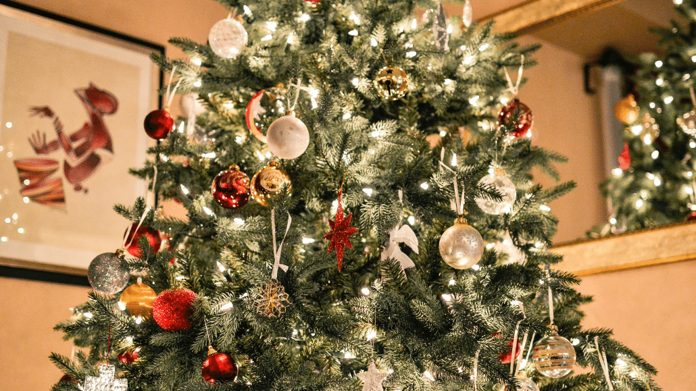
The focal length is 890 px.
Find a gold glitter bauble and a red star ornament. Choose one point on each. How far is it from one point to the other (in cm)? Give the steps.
Gold glitter bauble: pixel (269, 183), depth ≈ 161.5 cm
Red star ornament: pixel (340, 232), depth ≈ 150.0 cm
Difference across the image ≈ 15.6 cm
Depth difference = 161.5 − 150.0 = 11.5 cm
Total distance = √(difference across the image² + depth difference²) = √(15.6² + 11.5²) = 19.4 cm
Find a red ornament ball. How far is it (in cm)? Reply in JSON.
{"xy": [174, 308], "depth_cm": 146.8}
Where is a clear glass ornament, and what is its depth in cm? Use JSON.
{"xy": [554, 354], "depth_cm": 151.8}
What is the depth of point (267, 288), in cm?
145.0
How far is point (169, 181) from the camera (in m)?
1.969
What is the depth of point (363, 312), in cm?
150.4
